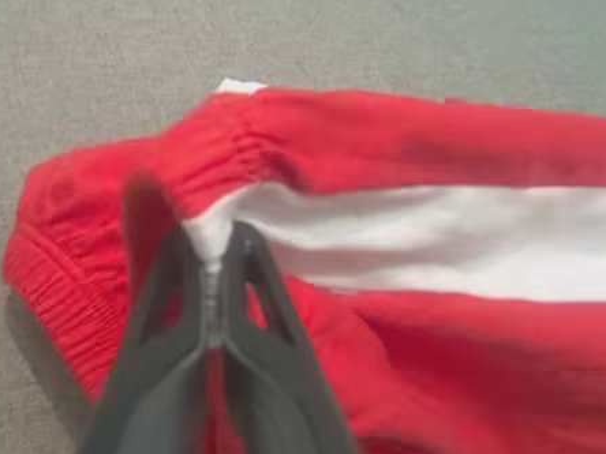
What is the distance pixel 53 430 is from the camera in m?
0.194

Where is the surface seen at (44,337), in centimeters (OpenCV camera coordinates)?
(-8.2, 3.5, 20.8)

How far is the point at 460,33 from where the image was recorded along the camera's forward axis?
15.09 inches

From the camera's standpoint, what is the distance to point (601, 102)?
0.369 meters

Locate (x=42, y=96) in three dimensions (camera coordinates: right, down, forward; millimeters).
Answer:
(-109, -55, 270)

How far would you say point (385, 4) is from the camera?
387 mm

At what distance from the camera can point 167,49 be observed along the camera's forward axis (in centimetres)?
31.0

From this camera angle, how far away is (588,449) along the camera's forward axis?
0.199m

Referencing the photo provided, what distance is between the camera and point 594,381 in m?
0.182

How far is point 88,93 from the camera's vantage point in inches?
10.94

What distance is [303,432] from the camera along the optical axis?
0.234 ft
